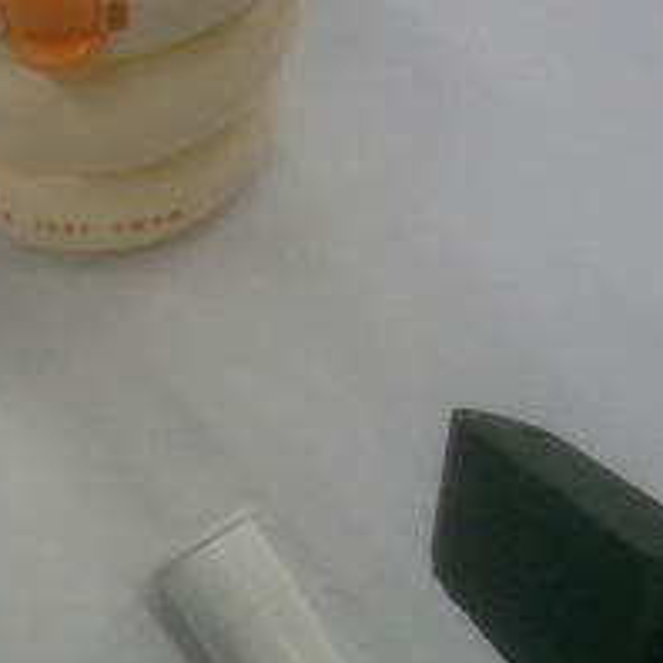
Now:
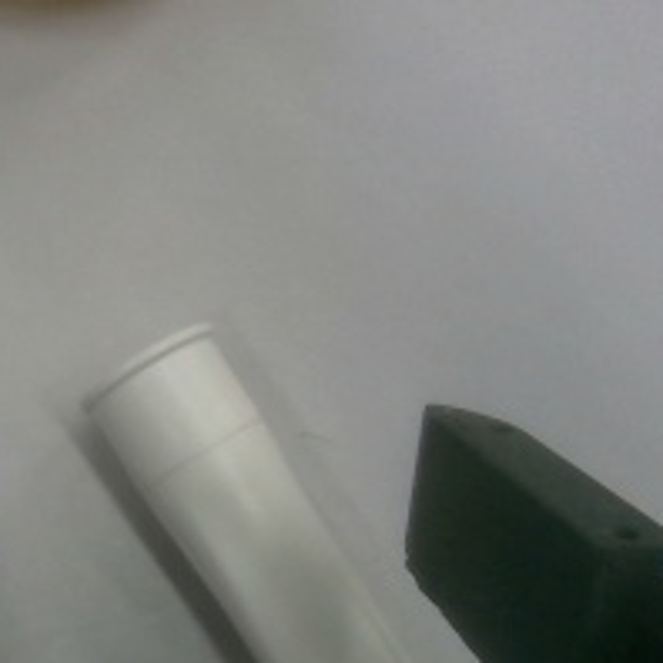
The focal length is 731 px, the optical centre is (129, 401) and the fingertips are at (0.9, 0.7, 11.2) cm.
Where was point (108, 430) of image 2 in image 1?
[175, 595]
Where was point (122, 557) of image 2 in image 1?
out of view
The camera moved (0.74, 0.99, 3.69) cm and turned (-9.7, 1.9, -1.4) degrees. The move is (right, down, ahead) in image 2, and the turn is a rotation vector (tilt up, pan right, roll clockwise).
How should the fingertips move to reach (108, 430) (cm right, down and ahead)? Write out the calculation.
In image 1: (175, 595)
Lens distortion: small
Corrected for the turn = (175, 595) rotated by (9.7, -1.9, 1.4) degrees = (147, 468)
Shift in x = 147 - 108 = 39 px
Pixels from centre = 147 - 129 = 18 px
Depth = (focal length * move right - pixels from centre * move ahead) / shift = (731 * 0.74 - 18 * 3.69) / 39 = (540.94 - 66.42) / 39 = 474.52 / 39 = 12.2 cm
Right of the camera = (x - centre x) * depth / focal length = (108 - 129) * 12.2 / 731 = -0.4 cm
Down from the camera = (y - centre y) * depth / focal length = (430 - 401) * 12.2 / 731 = 0.5 cm
From the fingertips = (right, down, depth) - fingertips = (-0.4, 0.5, 12.2) - (0.9, 0.7, 11.2) = (-1.3, -0.2, 1.0) cm
If I closed now, would that point be between the fingertips? maybe
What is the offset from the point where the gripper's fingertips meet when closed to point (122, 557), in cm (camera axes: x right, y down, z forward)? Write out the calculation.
In image 1: out of view, so can't triangulate
Depth by eye ~ 13.7 cm
Right of the camera = (x - centre x) * depth / focal length = (122 - 129) * 13.7 / 731 = -0.1 cm
Down from the camera = (y - centre y) * depth / focal length = (557 - 401) * 13.7 / 731 = 2.9 cm
From the fingertips = (right, down, depth) - fingertips = (-0.1, 2.9, 13.7) - (0.9, 0.7, 11.2) = (-1.0, 2.2, 2.5) cm
If I closed now, would that point be between the fingertips? no
